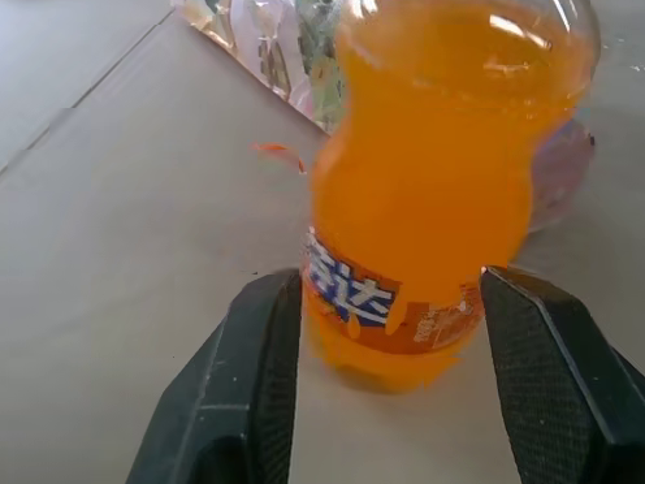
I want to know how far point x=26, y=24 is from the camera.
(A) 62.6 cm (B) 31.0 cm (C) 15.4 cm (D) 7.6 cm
(B)
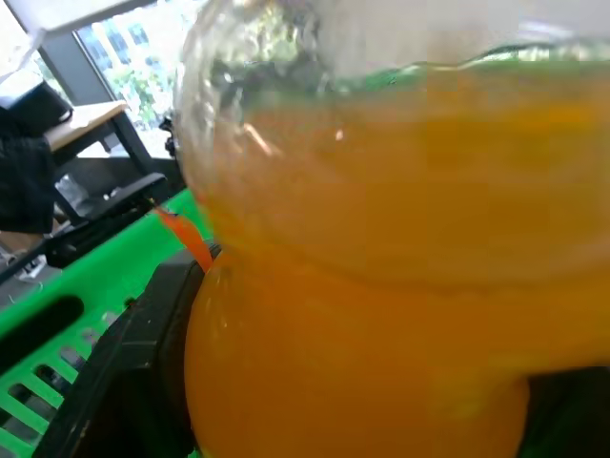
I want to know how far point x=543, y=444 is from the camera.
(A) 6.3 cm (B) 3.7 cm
(A)
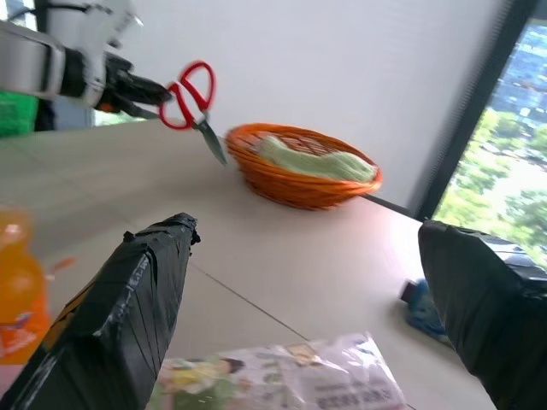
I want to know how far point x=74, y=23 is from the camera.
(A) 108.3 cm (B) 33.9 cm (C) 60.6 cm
(B)
